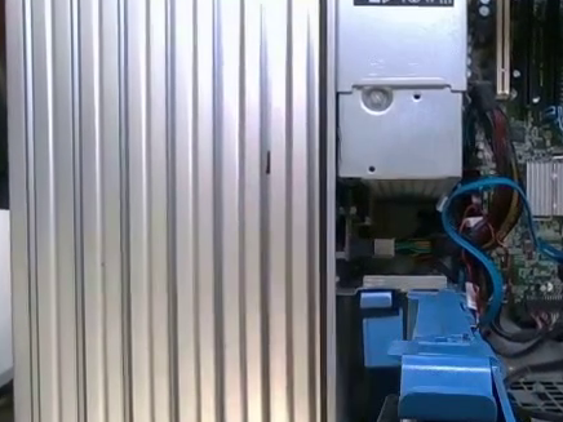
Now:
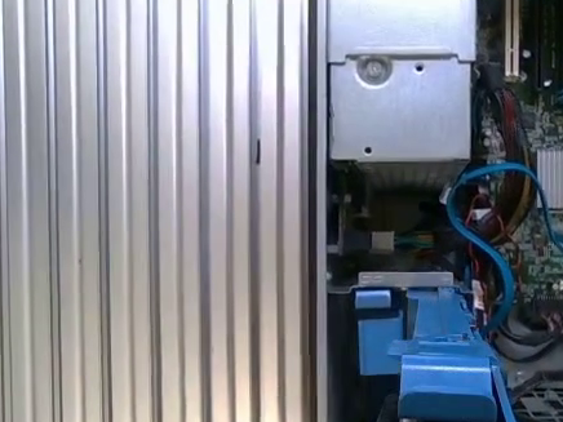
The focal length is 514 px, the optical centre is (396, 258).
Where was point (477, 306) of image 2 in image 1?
[470, 306]
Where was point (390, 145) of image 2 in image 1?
[391, 164]
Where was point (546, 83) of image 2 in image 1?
[535, 100]
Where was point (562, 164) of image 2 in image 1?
[549, 175]
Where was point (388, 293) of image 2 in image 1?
[389, 294]
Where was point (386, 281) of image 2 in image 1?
[388, 284]
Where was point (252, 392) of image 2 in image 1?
[263, 386]
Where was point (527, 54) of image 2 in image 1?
[517, 74]
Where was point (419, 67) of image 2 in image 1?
[416, 96]
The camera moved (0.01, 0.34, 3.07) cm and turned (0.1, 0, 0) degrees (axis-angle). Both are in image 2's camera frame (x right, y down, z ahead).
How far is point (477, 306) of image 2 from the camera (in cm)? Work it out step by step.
In image 1: (470, 306)
Lens distortion: small
Corrected for the turn = (470, 306) rotated by (-0.1, 0, 0) degrees = (470, 307)
Disparity in x = 470 − 477 = -7 px, too small to triangulate
Depth ≈ 31.1 cm
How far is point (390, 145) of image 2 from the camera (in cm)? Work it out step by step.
In image 1: (391, 164)
Lens distortion: small
Corrected for the turn = (391, 164) rotated by (-0.1, 0, 0) degrees = (391, 165)
Disparity in y = 165 − 145 = 20 px
Pixels from centre = 165 − 258 = -93 px
Depth = (focal length × move down − pixels from centre × move ahead) ÷ disparity = (514 × 0.34 − (-93) × 3.07) ÷ 20 = (174.76 − (-285.51)) ÷ 20 = 460.27 ÷ 20 = 23.0 cm
